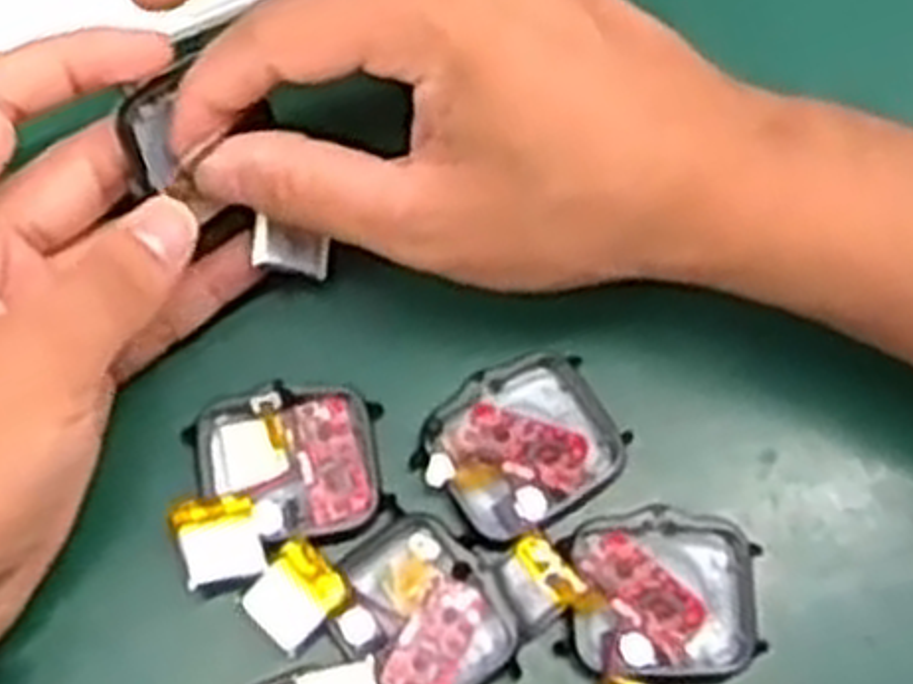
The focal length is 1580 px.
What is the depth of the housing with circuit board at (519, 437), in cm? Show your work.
Endpoints: (428, 486), (588, 383)
Actual size: about 4.6 cm
Size in pixels = sqrt((588 - 428)^2 + (486 - 383)^2) = 190 px
Distance = focal length * actual size / size in pixels = 1580 * 4.6 / 190 = 38.3 cm
